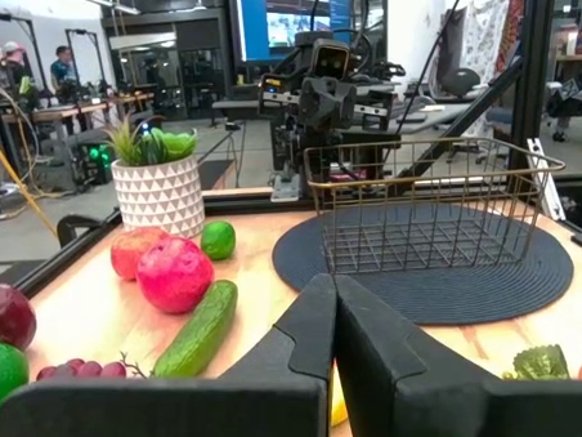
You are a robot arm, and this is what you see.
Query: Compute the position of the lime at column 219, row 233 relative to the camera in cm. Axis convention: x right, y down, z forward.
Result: (-9.6, 1.1, 56.7)
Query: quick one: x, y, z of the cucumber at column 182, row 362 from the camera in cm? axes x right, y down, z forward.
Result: (-8.6, 10.9, 33.1)
